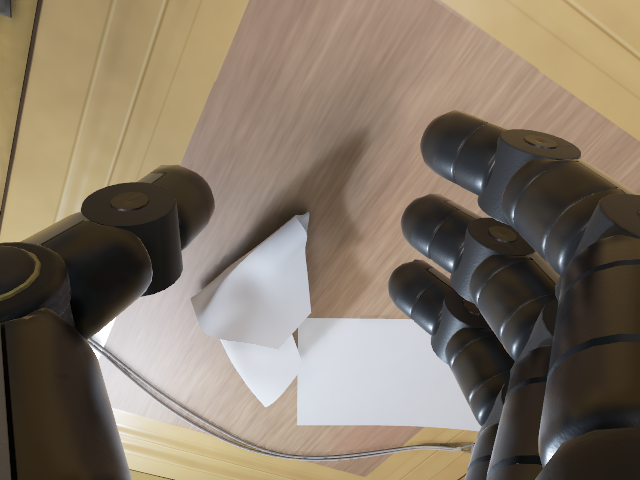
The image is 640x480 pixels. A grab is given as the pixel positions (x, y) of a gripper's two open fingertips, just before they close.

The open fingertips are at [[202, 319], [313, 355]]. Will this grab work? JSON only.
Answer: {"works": true}

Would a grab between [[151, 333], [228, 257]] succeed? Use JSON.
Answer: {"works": false, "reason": "finger_hits_object"}

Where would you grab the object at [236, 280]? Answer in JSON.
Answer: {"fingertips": [[213, 263], [320, 332]]}

